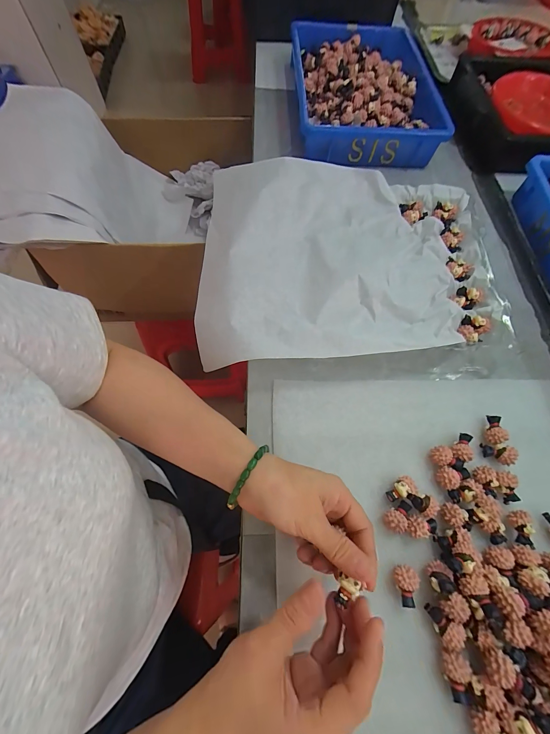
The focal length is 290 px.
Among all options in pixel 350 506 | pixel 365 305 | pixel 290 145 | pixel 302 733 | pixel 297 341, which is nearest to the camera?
pixel 302 733

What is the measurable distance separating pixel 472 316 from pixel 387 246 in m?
0.135

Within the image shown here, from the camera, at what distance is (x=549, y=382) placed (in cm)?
35.6

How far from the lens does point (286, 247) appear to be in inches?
14.35

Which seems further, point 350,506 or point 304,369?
point 304,369

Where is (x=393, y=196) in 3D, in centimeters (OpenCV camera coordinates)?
(17.1, -24.5, 42.1)

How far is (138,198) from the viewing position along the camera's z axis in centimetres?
60.1

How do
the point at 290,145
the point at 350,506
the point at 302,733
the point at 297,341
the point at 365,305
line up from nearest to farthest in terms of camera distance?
the point at 302,733, the point at 350,506, the point at 297,341, the point at 365,305, the point at 290,145

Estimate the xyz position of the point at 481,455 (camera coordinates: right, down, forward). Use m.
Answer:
(0.221, 0.095, 0.313)

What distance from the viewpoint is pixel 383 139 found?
47.7 centimetres

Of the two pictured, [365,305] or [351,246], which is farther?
[351,246]

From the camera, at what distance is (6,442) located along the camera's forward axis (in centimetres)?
14.7

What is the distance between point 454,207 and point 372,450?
37.0 centimetres

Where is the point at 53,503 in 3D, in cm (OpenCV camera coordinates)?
(-12.2, 7.6, 16.2)

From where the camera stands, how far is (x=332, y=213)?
402 mm

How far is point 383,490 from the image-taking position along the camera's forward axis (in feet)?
0.963

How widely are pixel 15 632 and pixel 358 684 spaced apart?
0.186 metres

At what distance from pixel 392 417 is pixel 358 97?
0.540 m

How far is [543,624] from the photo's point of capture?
226 millimetres

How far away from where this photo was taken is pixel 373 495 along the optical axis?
11.50 inches

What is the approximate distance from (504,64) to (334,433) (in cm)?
80.1

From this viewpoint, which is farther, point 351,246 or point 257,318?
point 351,246

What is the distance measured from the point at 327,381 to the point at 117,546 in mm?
244
